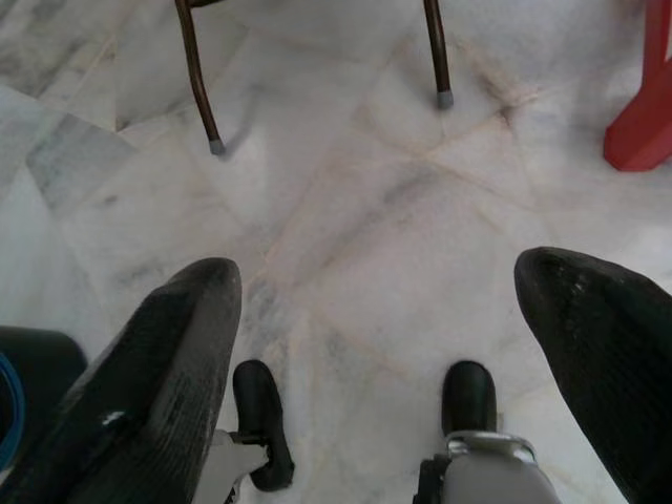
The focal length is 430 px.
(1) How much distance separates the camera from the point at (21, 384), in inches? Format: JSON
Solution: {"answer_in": 24.7}
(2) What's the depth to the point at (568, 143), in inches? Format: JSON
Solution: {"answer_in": 24.1}
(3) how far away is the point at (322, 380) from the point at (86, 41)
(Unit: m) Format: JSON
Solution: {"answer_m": 0.896}
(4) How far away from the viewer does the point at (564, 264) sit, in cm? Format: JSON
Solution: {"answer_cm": 8.3}
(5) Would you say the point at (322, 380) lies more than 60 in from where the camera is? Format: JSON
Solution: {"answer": false}
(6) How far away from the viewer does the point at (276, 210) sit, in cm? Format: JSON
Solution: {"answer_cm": 72.0}
